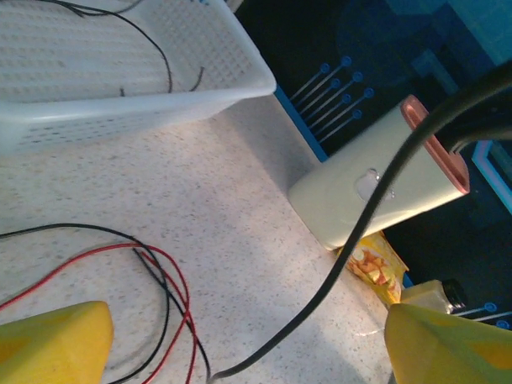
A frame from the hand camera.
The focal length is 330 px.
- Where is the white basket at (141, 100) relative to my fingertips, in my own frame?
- 8.3 cm to the left, 2.8 cm up, 19.2 cm forward.
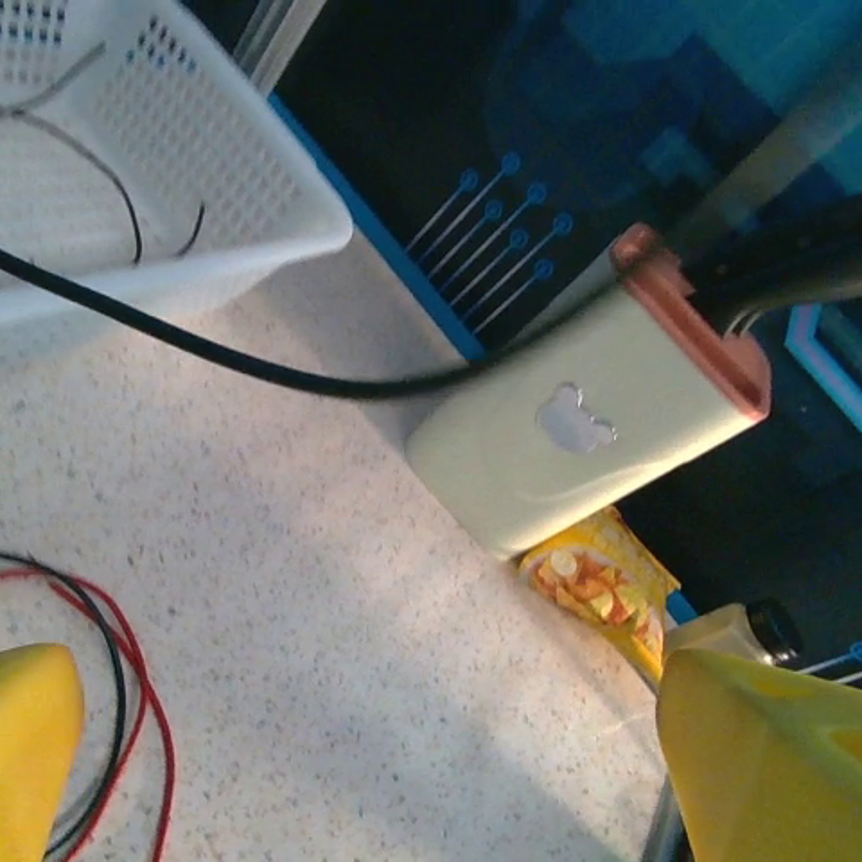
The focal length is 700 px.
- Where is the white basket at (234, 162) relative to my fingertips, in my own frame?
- 9.0 cm to the left, 2.1 cm up, 41.8 cm forward.
